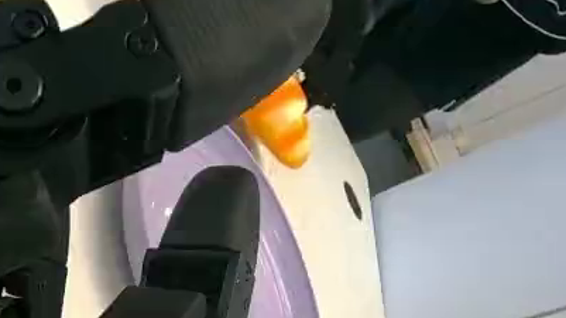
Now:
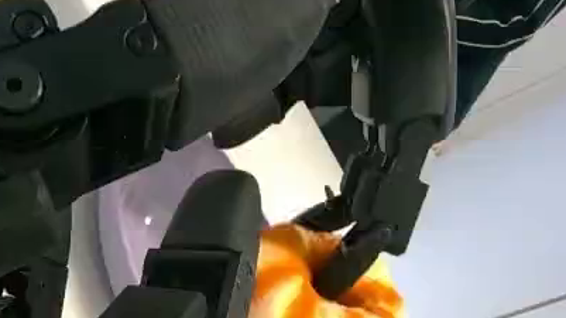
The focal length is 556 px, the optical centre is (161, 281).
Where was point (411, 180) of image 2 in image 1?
moved
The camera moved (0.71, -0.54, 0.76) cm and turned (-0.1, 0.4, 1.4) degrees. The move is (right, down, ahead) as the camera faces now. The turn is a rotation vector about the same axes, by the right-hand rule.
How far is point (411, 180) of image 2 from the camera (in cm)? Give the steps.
In image 1: it moved, so can't triangulate
Depth by eye ≈ 23.3 cm
